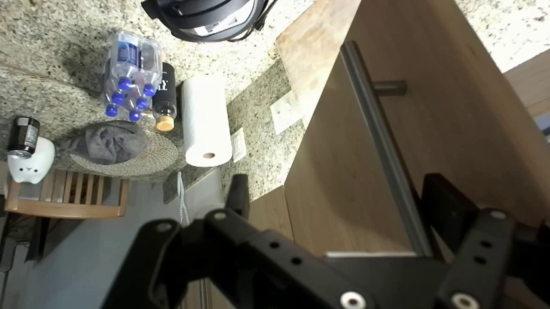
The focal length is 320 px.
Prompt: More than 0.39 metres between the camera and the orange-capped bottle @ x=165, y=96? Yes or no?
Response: Yes

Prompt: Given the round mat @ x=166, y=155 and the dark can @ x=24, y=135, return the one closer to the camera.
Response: dark can

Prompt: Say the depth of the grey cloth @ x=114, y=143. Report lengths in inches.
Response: 42.2

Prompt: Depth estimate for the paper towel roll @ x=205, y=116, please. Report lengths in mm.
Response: 1041

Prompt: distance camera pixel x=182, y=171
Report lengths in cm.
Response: 145.6

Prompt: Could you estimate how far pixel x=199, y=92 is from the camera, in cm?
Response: 108.5

